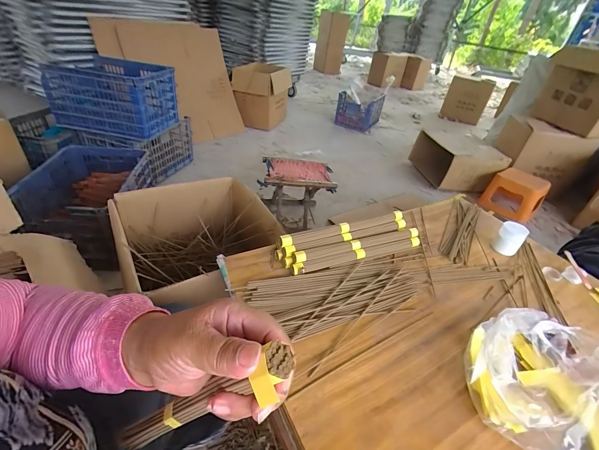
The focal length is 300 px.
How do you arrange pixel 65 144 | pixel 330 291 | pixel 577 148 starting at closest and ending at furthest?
pixel 330 291 < pixel 65 144 < pixel 577 148

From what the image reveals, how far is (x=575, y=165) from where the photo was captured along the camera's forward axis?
177.0 centimetres

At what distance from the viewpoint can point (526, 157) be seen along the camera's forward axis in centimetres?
178.1

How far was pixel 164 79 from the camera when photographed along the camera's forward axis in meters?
1.484

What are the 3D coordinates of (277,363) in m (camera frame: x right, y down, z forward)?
(-0.013, 0.079, 0.170)

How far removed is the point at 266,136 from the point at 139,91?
0.995m

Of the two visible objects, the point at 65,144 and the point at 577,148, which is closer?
the point at 65,144

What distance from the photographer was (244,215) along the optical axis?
0.865 meters

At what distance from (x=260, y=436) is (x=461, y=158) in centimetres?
167.0

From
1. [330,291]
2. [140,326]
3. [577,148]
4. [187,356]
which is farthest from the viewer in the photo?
[577,148]

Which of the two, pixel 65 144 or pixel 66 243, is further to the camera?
pixel 65 144

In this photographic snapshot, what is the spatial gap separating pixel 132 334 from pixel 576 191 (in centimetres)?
251.5

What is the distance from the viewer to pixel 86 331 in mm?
238

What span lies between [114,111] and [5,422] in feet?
4.819

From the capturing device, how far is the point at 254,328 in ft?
0.650

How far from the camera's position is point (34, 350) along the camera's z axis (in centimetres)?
25.3

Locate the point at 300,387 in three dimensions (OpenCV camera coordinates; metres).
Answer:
(0.001, 0.231, 0.424)

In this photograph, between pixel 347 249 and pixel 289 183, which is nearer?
pixel 347 249

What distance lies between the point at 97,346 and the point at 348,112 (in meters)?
2.518

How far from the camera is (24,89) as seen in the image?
1946 mm

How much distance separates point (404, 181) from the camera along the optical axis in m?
1.959

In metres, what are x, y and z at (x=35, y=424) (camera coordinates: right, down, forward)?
(-0.186, 0.140, 0.210)

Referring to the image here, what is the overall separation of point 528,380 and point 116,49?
269.1 cm
